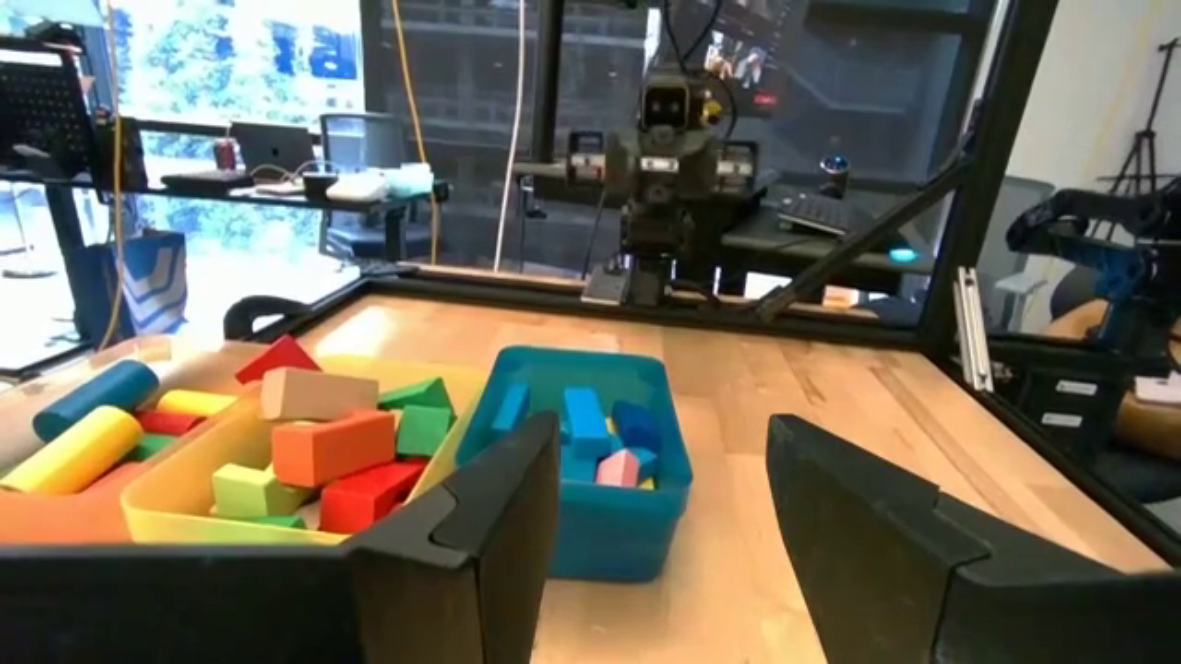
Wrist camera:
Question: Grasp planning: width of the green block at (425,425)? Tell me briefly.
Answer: The green block at (425,425) measures 0.03 m across.

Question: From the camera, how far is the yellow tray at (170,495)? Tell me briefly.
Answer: Measured from the camera, the yellow tray at (170,495) is 0.29 m away.

